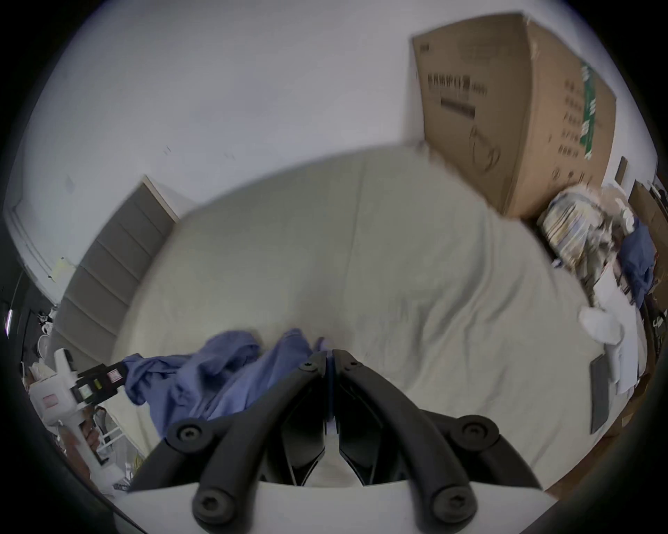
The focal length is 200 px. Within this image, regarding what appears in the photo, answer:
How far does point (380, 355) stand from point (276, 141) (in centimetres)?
90.9

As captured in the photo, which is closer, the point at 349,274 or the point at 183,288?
the point at 349,274

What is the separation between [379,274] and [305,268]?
0.15 m

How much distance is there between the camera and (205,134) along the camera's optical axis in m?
0.67

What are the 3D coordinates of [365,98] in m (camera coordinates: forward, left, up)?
(0.608, -0.127, 0.691)

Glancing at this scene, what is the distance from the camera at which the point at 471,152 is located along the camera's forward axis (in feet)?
1.37

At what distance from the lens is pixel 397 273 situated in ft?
1.16

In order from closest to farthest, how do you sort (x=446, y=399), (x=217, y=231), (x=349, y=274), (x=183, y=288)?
(x=446, y=399), (x=349, y=274), (x=183, y=288), (x=217, y=231)

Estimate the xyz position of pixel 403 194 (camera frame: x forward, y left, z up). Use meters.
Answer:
(0.489, -0.185, 0.197)

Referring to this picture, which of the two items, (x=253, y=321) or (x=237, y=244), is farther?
(x=237, y=244)

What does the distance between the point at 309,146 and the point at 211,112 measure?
1.645ft

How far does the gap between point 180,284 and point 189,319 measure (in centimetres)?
17.8

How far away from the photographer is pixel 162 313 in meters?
0.46

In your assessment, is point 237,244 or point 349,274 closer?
point 349,274

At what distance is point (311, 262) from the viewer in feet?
1.38

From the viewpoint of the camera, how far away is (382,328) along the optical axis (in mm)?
300

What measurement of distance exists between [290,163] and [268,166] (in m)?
0.11

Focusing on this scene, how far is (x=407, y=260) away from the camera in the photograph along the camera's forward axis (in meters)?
0.36

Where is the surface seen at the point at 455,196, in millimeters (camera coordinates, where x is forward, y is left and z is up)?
(442, -324, 191)

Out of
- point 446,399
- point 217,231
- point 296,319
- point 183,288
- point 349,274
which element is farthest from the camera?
point 217,231

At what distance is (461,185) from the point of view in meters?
0.47

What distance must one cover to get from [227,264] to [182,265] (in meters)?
0.26

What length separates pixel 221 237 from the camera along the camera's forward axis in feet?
1.97
